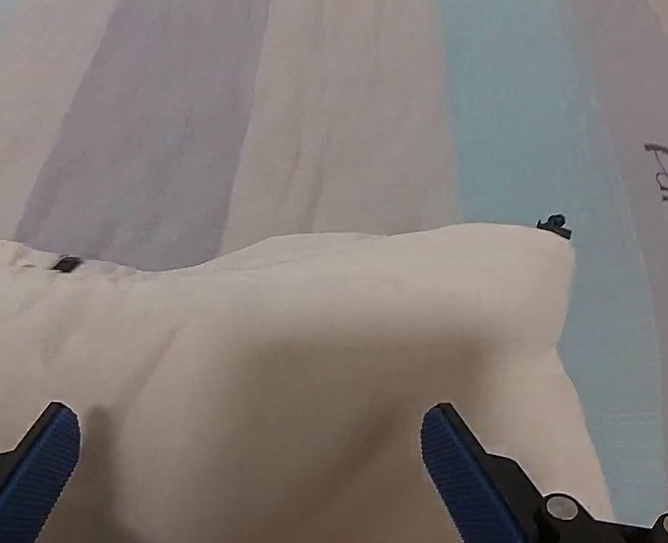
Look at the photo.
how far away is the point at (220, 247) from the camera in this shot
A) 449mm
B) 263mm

B) 263mm

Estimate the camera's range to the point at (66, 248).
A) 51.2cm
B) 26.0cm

B) 26.0cm

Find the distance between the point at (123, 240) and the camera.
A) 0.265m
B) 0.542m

A) 0.265m

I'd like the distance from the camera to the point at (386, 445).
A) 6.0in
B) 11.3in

A) 6.0in

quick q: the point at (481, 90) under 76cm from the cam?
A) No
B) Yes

B) Yes

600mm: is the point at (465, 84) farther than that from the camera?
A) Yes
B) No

B) No

